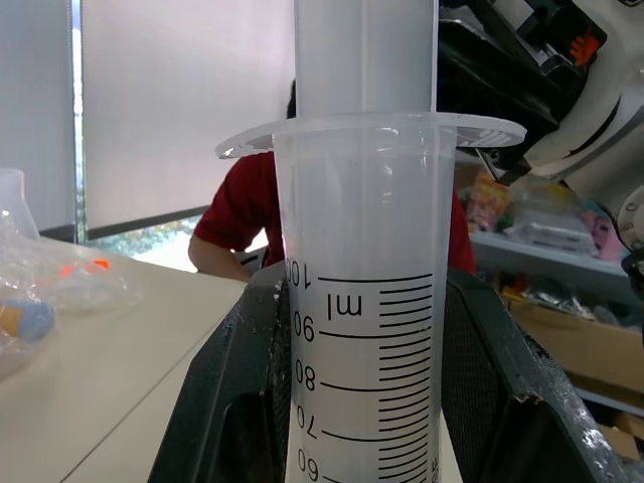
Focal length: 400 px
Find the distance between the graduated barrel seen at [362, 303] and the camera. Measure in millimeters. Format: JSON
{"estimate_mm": 73}

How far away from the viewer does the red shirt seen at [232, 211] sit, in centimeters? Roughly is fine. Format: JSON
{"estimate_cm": 83}

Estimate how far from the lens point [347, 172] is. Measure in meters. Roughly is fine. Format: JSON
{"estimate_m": 0.07}

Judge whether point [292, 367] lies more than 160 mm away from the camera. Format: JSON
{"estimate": false}

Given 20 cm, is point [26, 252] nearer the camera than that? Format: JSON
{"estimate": false}

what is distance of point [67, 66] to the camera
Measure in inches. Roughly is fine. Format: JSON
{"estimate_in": 29}

